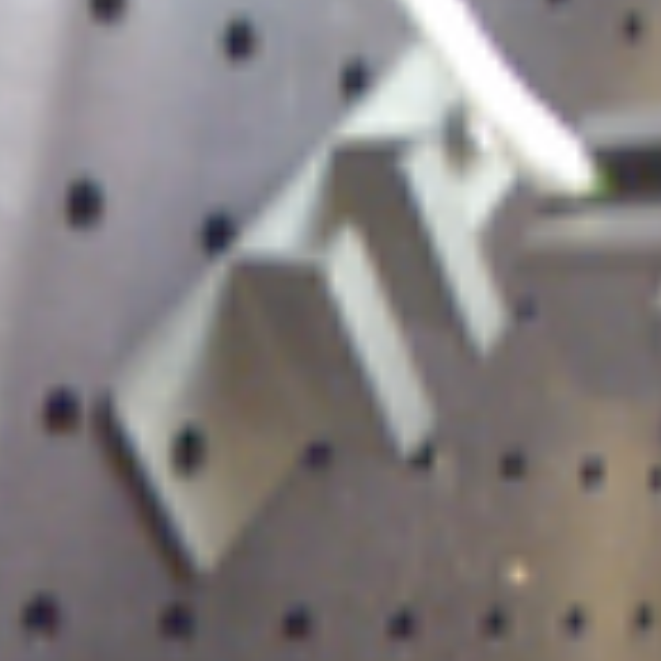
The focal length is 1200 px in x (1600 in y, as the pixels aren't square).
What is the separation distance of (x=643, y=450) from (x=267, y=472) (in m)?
0.10

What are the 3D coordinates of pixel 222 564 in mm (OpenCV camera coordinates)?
(-18, 30, 204)

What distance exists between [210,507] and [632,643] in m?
0.12

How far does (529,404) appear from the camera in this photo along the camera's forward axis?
0.25 meters

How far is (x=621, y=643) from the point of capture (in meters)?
0.27

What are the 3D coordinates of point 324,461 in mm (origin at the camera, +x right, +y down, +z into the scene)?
(-1, 18, 216)

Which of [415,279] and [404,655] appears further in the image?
[404,655]

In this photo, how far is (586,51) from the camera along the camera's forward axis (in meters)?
0.25

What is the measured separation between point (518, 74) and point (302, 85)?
0.05m

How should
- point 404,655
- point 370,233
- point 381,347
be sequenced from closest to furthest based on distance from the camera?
point 381,347
point 370,233
point 404,655

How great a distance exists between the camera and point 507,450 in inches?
9.56

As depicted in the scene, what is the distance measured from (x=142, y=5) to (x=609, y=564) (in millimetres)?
144

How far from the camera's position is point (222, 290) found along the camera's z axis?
0.645 feet

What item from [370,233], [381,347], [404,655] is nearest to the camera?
[381,347]

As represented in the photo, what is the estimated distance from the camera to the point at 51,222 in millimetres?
181

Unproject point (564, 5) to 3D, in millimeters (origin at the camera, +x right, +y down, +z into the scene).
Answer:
(49, -51, 246)

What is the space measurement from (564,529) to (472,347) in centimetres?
6.9

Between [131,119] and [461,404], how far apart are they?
8.2cm

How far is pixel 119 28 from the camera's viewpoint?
18.5 centimetres

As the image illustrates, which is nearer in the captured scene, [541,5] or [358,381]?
[358,381]

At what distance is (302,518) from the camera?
213 millimetres

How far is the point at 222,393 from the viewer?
7.78 inches
